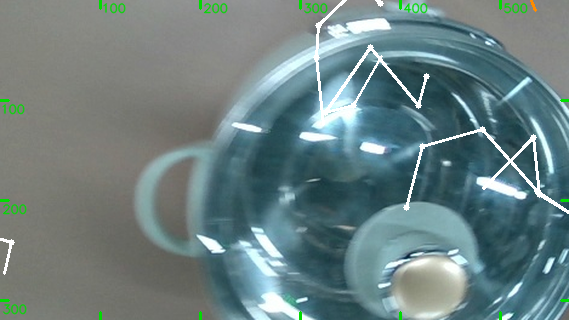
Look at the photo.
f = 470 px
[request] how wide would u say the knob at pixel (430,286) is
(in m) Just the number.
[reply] 0.037
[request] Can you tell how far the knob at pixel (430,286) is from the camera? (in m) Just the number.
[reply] 0.228
